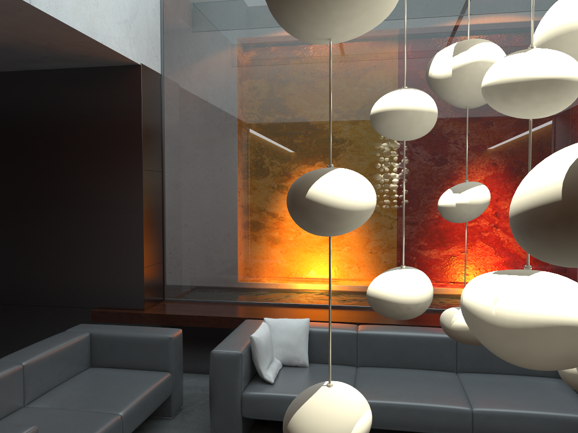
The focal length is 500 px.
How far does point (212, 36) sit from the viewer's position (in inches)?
204

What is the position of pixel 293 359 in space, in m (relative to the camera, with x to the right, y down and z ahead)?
(0.04, 1.12, 3.89)

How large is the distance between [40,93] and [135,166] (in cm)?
126

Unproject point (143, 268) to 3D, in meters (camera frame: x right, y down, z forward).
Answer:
(-1.43, 0.51, 4.91)

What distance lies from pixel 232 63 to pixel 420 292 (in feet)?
16.2

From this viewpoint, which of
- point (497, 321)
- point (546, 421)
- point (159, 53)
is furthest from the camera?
point (159, 53)

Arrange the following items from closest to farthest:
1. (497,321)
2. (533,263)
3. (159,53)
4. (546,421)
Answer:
(497,321), (546,421), (533,263), (159,53)

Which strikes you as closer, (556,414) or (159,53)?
(556,414)

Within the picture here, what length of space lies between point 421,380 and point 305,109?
2792 millimetres

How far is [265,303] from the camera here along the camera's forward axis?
519 cm

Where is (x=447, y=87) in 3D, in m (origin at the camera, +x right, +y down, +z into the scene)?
(0.23, -0.18, 0.71)

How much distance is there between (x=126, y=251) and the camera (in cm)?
493

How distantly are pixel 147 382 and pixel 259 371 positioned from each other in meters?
0.81

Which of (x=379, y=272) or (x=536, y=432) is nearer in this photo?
(x=536, y=432)

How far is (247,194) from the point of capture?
519cm

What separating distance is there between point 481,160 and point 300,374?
265 centimetres

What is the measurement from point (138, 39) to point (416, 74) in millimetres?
2694

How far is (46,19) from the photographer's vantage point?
360 cm

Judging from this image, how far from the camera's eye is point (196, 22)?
5213 millimetres

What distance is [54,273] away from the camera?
5085mm

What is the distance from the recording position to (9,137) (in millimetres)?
5113

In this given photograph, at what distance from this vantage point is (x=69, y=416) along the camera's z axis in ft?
9.94

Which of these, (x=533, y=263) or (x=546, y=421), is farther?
(x=533, y=263)
